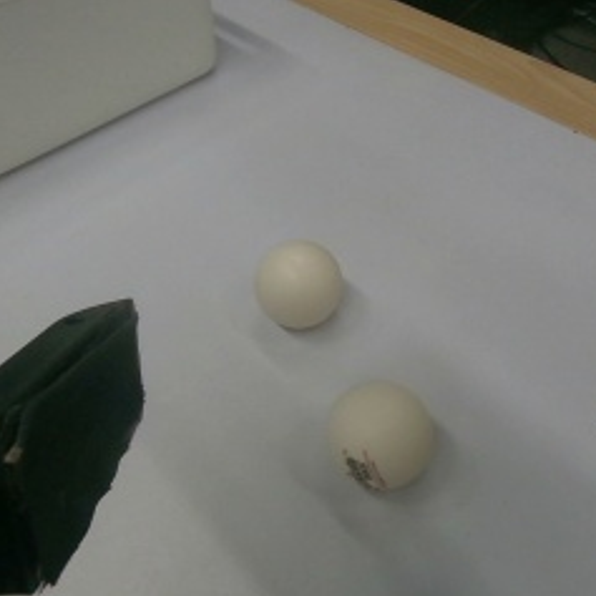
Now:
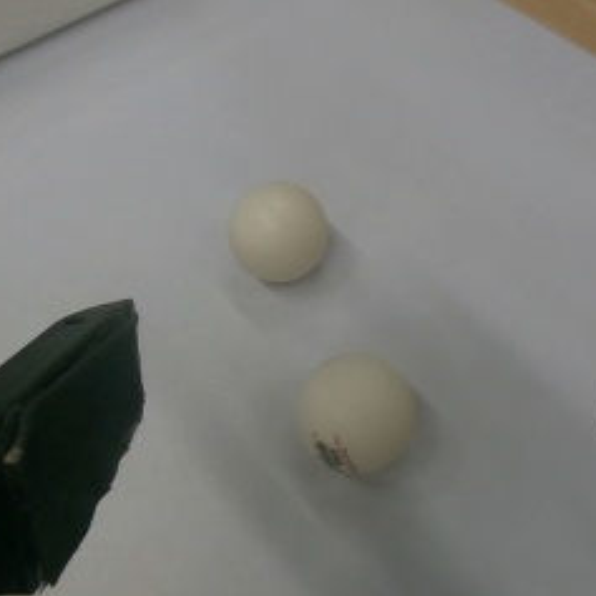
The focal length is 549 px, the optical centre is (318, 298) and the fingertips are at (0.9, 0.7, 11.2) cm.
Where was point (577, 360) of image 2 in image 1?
[578, 386]
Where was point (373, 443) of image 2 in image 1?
[395, 460]
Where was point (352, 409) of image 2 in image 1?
[378, 424]
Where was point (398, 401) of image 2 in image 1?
[418, 421]
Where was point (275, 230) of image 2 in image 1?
[296, 280]
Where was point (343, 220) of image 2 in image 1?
[355, 274]
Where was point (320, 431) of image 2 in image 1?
[350, 447]
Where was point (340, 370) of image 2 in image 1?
[365, 393]
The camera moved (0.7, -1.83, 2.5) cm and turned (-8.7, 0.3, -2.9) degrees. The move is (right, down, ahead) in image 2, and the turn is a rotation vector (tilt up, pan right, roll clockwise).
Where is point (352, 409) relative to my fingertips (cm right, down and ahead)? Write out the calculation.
Match in image 1: (378, 424)
Lens distortion: small
Without the rotation = (378, 424) rotated by (8.7, -0.3, 2.9) degrees = (370, 341)
Parallax in y = 341 − 409 = -68 px
Pixels from centre = 341 − 298 = 43 px
Depth = (focal length × move down − pixels from centre × move ahead) ÷ parallax = (549 × (-1.83) − 43 × 2.5) ÷ (-68) = (-1004.67 − 107.5) ÷ (-68) = -1112.17 ÷ (-68) = 16.4 cm
Right of the camera = (x − centre x) × depth ÷ focal length = (352 − 318) × 16.4 ÷ 549 = 1.0 cm
Down from the camera = (y − centre y) × depth ÷ focal length = (409 − 298) × 16.4 ÷ 549 = 3.3 cm
Offset = (right, down, depth) − fingertips = (1.0, 3.3, 16.4) − (0.9, 0.7, 11.2) = (0.1, 2.6, 5.2) cm
If I closed now, would that point be between the fingertips? no
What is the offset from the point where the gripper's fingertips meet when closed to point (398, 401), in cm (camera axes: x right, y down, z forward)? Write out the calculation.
Match in image 1: (418, 421)
Lens distortion: small
Without the rotation = (418, 421) rotated by (8.7, -0.3, 2.9) degrees = (409, 340)
Parallax in y = 340 − 401 = -61 px
Pixels from centre = 340 − 298 = 42 px
Depth = (focal length × move down − pixels from centre × move ahead) ÷ parallax = (549 × (-1.83) − 42 × 2.5) ÷ (-61) = (-1004.67 − 105) ÷ (-61) = -1109.67 ÷ (-61) = 18.2 cm
Right of the camera = (x − centre x) × depth ÷ focal length = (398 − 318) × 18.2 ÷ 549 = 2.7 cm
Down from the camera = (y − centre y) × depth ÷ focal length = (401 − 298) × 18.2 ÷ 549 = 3.4 cm
Offset = (right, down, depth) − fingertips = (2.7, 3.4, 18.2) − (0.9, 0.7, 11.2) = (1.8, 2.7, 7.0) cm
If I closed now, would that point be between the fingertips? no
